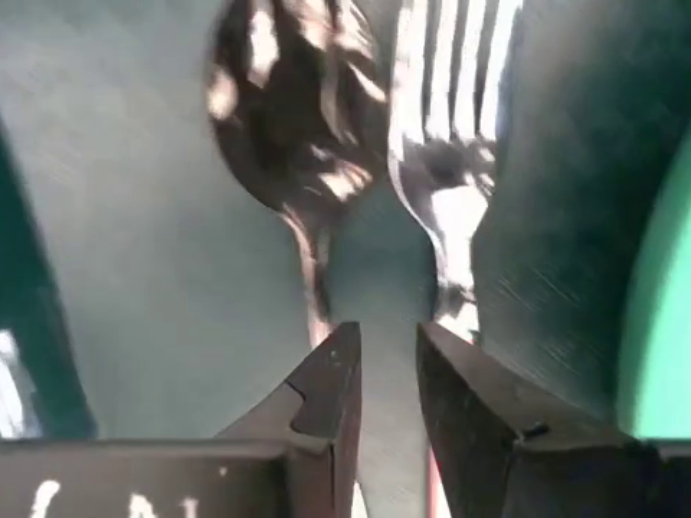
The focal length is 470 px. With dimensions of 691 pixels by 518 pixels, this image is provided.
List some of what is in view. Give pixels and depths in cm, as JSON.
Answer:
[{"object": "fork", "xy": [445, 108], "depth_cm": 10.6}, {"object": "spoon", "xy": [284, 102], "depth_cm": 10.7}]

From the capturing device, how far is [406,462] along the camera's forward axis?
0.484 ft

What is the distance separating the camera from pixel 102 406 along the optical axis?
0.135m

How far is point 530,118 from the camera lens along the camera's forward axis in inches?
4.39

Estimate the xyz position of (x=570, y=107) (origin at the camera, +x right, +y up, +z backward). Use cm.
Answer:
(5.3, 3.6, -11.0)

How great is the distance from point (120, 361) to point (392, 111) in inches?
3.95

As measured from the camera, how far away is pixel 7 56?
104 millimetres

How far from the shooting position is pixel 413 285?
12.6 cm

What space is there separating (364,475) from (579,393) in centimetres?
7.1

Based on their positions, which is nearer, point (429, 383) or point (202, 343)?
point (429, 383)

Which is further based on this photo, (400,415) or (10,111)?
(400,415)

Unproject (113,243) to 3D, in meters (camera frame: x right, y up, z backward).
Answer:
(-0.060, 0.004, -0.119)

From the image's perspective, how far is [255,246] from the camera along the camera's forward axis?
0.122 meters

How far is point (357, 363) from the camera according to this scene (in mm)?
87

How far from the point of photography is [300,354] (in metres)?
0.134

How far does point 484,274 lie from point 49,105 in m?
0.115

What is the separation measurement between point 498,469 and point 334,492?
0.022 metres

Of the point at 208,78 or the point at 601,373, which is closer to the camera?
the point at 208,78
